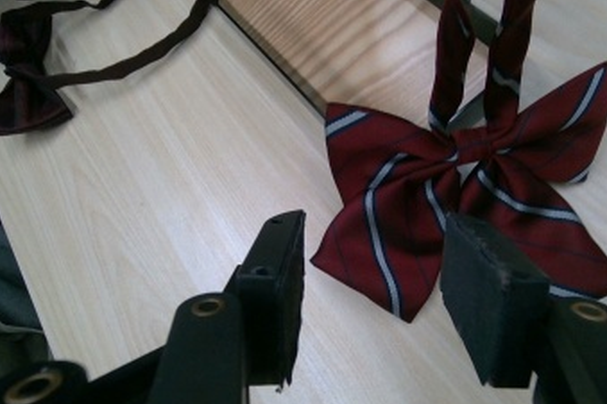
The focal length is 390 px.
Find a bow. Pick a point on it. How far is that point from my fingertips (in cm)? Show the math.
Where the fingertips would meet: pixel (366, 235), depth ≈ 11.2 cm
Bow: pixel (396, 161), depth ≈ 18.7 cm
Forward = object depth − fingertip depth = 18.7 − 11.2 = 7.5 cm
Right of the fingertips ≈ 2.0 cm
Down from the fingertips ≈ -3.1 cm
Total distance = √(forward² + right² + down²) = √(7.5² + 2.0² + (-3.1)²) = 8.4 cm
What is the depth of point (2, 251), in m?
0.382
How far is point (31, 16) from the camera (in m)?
0.308
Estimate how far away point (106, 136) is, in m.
0.283
